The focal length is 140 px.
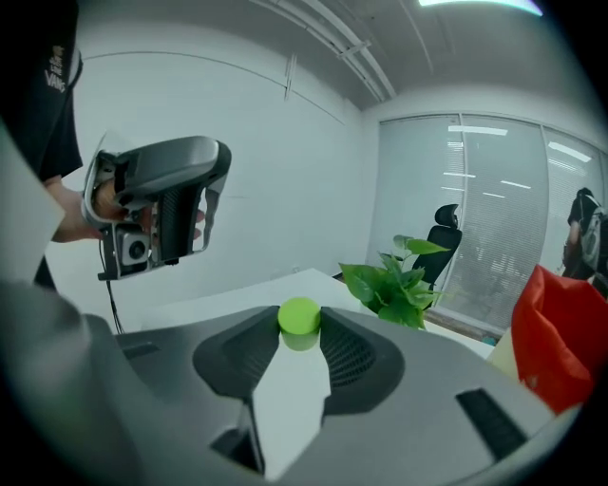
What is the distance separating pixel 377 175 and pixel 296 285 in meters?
1.93

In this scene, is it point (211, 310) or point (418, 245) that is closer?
point (418, 245)

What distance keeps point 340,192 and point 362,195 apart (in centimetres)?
46.3

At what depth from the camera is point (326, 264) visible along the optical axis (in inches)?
69.64

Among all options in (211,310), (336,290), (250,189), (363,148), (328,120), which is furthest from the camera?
(363,148)

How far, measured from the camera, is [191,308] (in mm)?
289

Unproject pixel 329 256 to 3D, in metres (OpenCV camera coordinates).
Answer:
(0.337, 0.243, 1.776)

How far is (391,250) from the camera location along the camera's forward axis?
67.60 inches

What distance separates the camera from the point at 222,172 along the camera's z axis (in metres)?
0.09

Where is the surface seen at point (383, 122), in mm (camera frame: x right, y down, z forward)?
(1129, -1605, 1516)

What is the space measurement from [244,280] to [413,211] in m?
1.99

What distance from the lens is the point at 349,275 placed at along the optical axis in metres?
0.24

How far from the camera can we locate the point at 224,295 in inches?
14.64

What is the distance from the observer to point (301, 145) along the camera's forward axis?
1.21 metres

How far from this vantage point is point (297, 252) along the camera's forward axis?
1.44m

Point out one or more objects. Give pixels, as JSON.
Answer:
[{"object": "green block", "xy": [299, 319]}, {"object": "red bag", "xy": [560, 332]}]

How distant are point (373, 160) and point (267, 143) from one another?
4.896 feet
